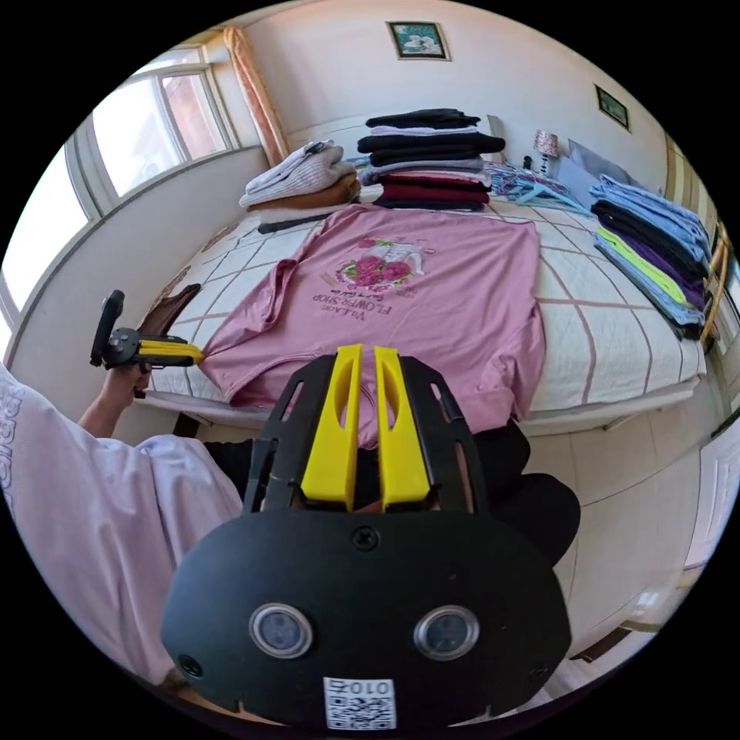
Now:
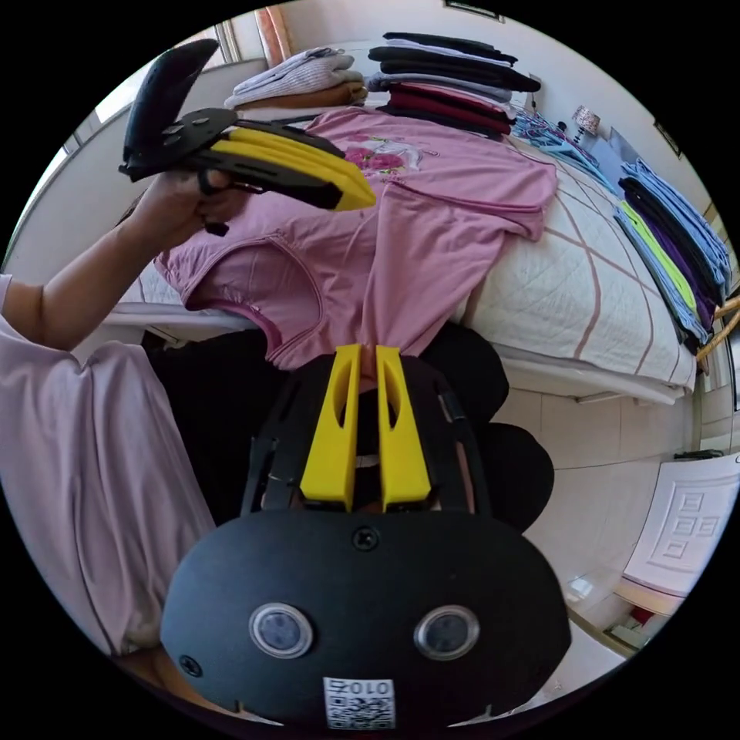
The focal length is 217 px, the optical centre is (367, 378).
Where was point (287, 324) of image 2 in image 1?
hidden
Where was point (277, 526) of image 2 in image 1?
on the gripper
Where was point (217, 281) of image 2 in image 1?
[266, 387]
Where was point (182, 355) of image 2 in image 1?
[243, 454]
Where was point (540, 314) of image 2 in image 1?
[545, 379]
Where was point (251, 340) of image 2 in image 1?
hidden
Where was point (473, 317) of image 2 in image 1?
hidden
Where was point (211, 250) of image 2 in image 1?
[258, 360]
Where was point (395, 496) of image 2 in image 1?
on the gripper
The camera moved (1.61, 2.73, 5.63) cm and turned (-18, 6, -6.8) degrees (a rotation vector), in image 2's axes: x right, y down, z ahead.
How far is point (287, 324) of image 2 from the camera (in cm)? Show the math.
In image 1: hidden, so can't triangulate
Depth ~ 23.3 cm
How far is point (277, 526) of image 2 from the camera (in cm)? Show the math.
In image 1: it moves with the camera, so can't triangulate
Depth ~ 4.6 cm
